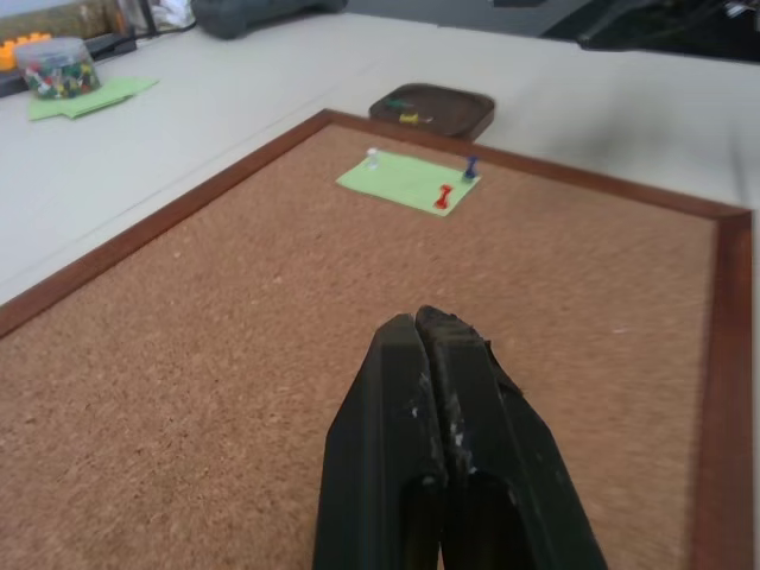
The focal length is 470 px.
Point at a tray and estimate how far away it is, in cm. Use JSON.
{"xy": [434, 111], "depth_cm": 36.4}
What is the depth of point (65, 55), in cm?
42.1
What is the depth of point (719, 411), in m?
0.166
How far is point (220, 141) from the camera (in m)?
0.354
